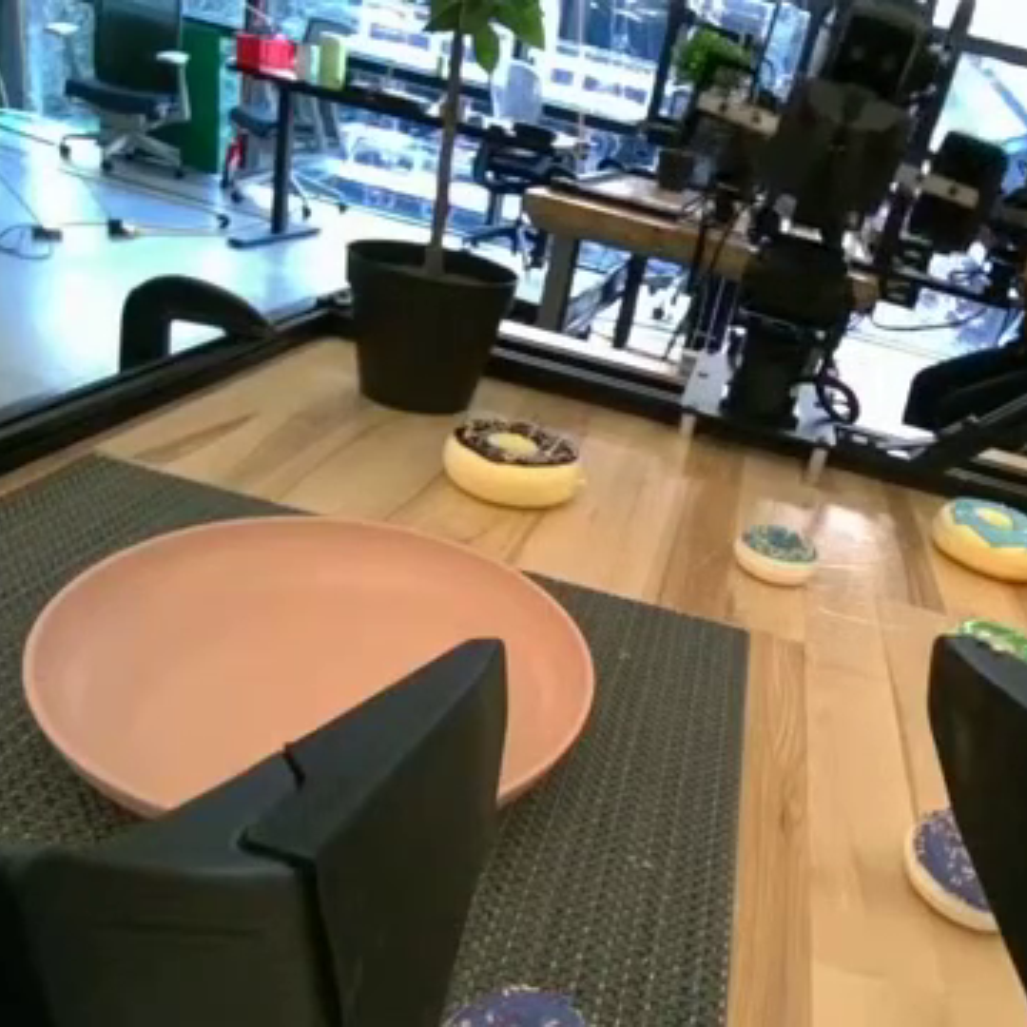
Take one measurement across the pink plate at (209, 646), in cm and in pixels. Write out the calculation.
Actual span ≈ 19.4 cm
Edge pixels: (24, 672), (588, 654)
Span in the image = √((588 - 24)² + (672 - 654)²) = 564 px
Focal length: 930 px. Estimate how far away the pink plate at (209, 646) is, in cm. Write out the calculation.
Depth = focal length × actual span / span in the image = 930 × 19.4 / 564 = 32.0 cm
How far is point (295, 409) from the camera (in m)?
0.60
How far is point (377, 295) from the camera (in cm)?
61.5
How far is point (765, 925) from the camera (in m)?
0.30
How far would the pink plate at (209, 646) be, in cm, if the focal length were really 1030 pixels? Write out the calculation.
Depth = focal length × actual span / span in the image = 1030 × 19.4 / 564 = 35.4 cm
